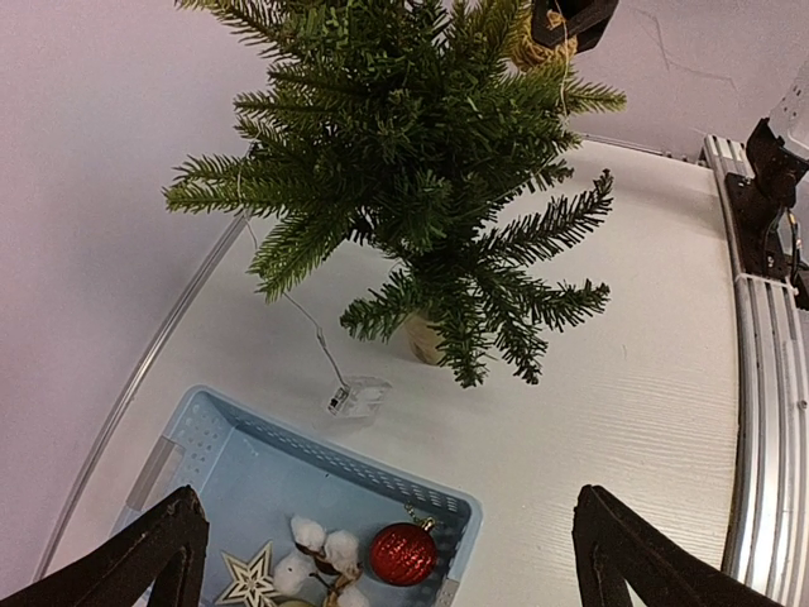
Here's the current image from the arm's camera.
[INFO] sideways alignment to the gold star at (250, 588): 14 cm left
[INFO] the white pompom at (307, 534) left/right of gripper: left
[INFO] sensor-to-tan twine ball at (529, 56) distance: 27 cm
[INFO] the tan twine ball at (529, 56) left or right of hand: right
[INFO] pre-approach TCP alignment for the red bauble at (402, 549): 1 cm right / 23 cm down
